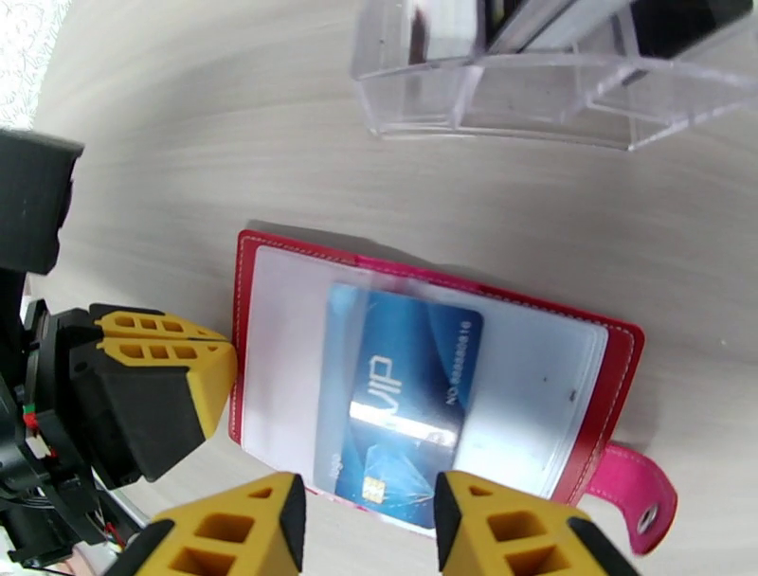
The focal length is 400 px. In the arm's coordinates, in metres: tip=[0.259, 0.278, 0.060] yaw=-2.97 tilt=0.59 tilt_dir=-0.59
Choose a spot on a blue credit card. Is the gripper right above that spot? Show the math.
Blue credit card: pixel (401, 352)
Going straight down, the gripper lands at: (437, 429)
Offset right in the picture: about -0.013 m
Offset up in the picture: about 0.026 m
Picture right, in the arm's axes = (cos(yaw), sin(yaw)) = (cos(-2.97), sin(-2.97)) = (-0.985, -0.171)
Picture up, in the arm's axes = (-sin(yaw), cos(yaw)) = (0.171, -0.985)
Move = offset right * picture right + offset up * picture up = -0.013 * (-0.985, -0.171) + 0.026 * (0.171, -0.985) = (0.017, -0.023) m
Target = tip + move = (0.259, 0.278) + (0.017, -0.023) = (0.276, 0.255) m
Length of the move = sqrt(0.017^2 + (-0.023)^2) = 0.029 m
Lined up (within 0.02 m)? 0.029 >= 0.02, so no
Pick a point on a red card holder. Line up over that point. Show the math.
Red card holder: pixel (606, 471)
Going straight down, the gripper lands at: (437, 429)
Offset right in the picture: about 0.062 m
Offset up in the picture: about -0.014 m
Picture right, in the arm's axes = (cos(yaw), sin(yaw)) = (cos(-2.97), sin(-2.97)) = (-0.985, -0.171)
Picture up, in the arm's axes = (-sin(yaw), cos(yaw)) = (0.171, -0.985)
Move = offset right * picture right + offset up * picture up = 0.062 * (-0.985, -0.171) + (-0.014) * (0.171, -0.985) = (-0.063, 0.003) m
Target = tip + move = (0.259, 0.278) + (-0.063, 0.003) = (0.196, 0.281) m
Length of the move = sqrt((-0.063)^2 + 0.003^2) = 0.063 m
Lined up before moving (within 0.02 m)? 0.063 >= 0.02, so no
